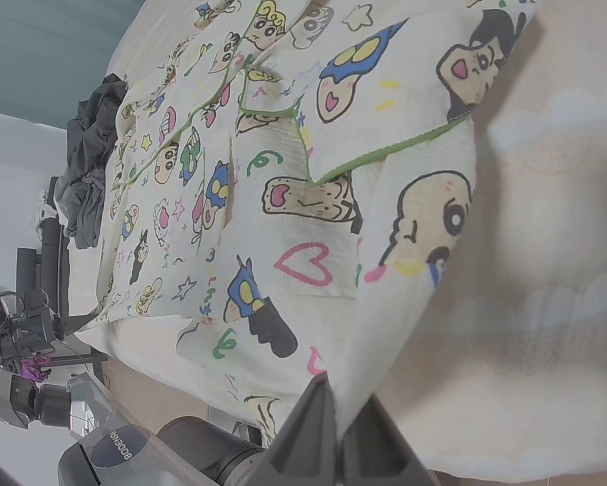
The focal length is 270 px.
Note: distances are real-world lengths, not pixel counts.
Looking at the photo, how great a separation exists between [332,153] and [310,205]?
26 millimetres

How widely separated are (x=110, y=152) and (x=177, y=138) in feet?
1.521

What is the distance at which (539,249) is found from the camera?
79 millimetres

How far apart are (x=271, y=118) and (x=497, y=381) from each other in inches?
7.06

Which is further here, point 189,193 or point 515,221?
point 189,193

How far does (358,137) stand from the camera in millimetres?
92

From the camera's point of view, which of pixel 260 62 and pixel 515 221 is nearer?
pixel 515 221

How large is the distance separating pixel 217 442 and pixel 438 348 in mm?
330

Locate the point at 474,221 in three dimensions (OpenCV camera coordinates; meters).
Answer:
(0.070, -0.009, 0.096)

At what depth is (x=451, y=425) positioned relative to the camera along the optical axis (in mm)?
95

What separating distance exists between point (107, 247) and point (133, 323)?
0.127 metres

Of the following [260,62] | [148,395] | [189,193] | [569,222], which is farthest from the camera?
[148,395]

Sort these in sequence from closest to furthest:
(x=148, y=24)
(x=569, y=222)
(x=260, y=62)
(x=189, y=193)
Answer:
(x=569, y=222), (x=260, y=62), (x=189, y=193), (x=148, y=24)

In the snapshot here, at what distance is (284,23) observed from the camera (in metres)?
0.164

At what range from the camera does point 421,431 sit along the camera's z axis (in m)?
0.103

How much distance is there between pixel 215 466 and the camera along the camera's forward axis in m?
0.247

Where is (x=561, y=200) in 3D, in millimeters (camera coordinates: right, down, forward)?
(99, -16, 74)

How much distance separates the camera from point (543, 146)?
0.254 feet

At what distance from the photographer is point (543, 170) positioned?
0.256 ft

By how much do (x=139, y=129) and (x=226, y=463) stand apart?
1.458ft

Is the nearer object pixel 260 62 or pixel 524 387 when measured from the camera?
pixel 524 387

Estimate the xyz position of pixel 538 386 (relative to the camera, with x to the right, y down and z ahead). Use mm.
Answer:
(93, 59, 75)

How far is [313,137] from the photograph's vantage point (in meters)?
0.118
